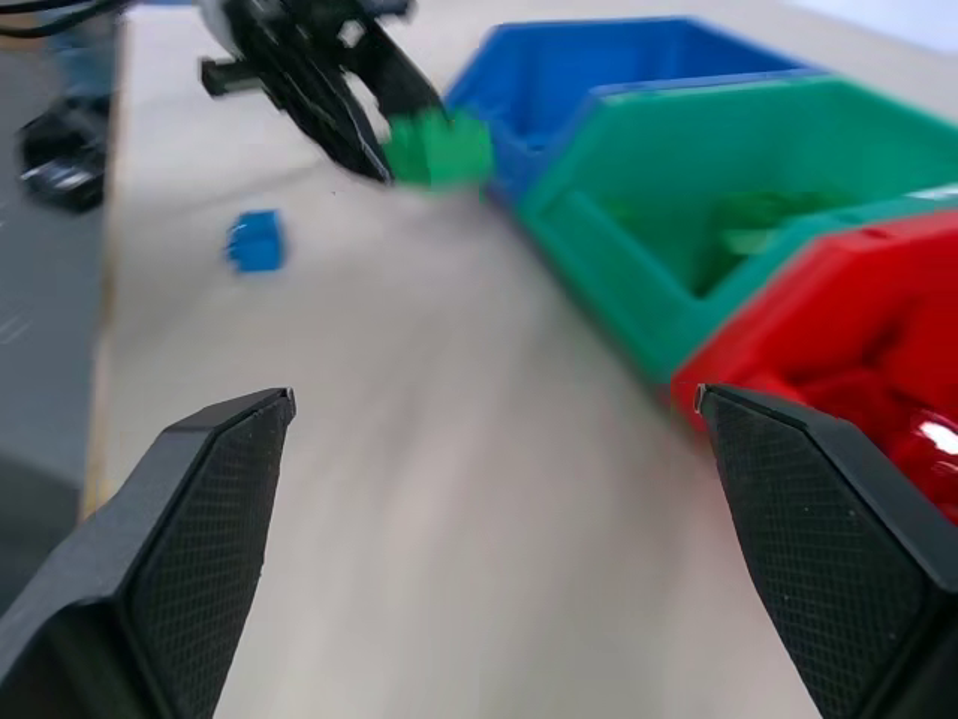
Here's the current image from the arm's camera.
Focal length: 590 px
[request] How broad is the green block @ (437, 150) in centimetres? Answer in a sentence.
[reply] A gripper closing on the green block @ (437, 150) needs an opening of about 4.2 cm.
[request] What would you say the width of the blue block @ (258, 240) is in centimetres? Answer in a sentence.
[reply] The real-world width of the blue block @ (258, 240) is close to 2.5 cm.
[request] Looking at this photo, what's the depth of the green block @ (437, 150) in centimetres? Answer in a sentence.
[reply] The z-distance from the camera to the green block @ (437, 150) is 22.7 cm.
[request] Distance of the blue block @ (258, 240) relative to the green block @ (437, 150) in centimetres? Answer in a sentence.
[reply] The green block @ (437, 150) and the blue block @ (258, 240) are 10.4 cm apart.
